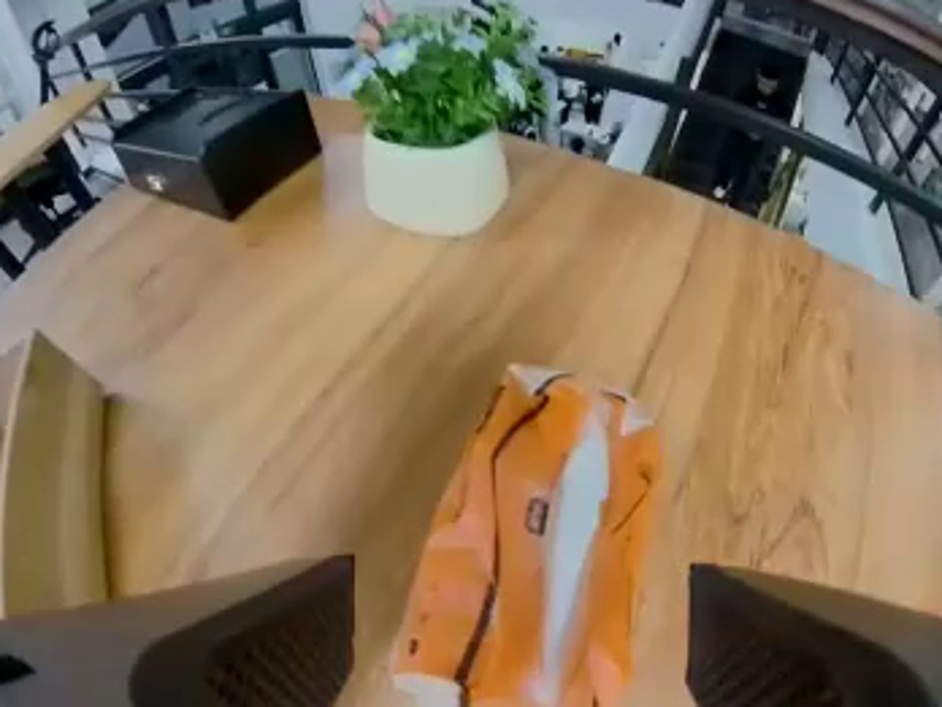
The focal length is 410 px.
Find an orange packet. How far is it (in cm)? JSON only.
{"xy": [537, 545], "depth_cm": 14.1}
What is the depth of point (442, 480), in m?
0.232
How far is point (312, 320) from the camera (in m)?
0.292
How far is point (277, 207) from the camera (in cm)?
37.0
